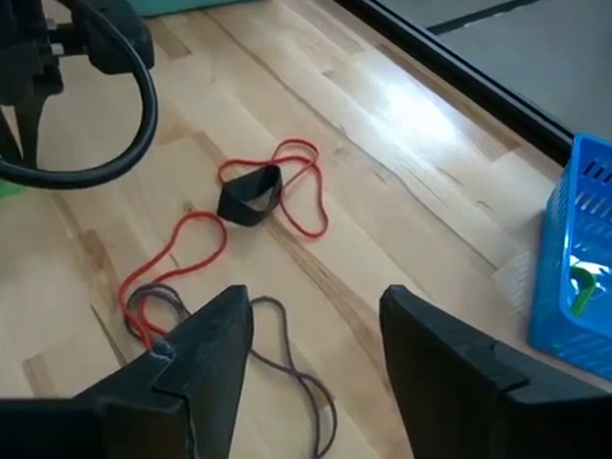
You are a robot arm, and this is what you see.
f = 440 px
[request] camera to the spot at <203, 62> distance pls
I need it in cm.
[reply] roughly 40.0cm
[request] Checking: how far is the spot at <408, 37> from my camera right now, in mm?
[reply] roughly 442mm
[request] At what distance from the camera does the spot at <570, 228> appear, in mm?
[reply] roughly 253mm
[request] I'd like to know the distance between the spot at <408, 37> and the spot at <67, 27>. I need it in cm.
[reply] roughly 31.6cm
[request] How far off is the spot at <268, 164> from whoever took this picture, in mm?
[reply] roughly 333mm
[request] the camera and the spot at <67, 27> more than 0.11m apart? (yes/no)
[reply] yes
